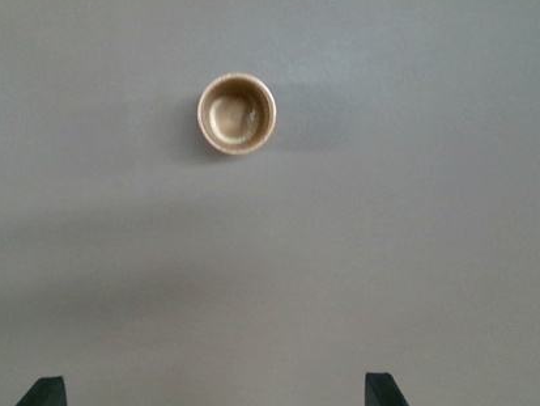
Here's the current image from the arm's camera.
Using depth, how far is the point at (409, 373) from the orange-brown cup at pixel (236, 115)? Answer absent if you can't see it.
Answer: Somewhere around 0.429 meters.
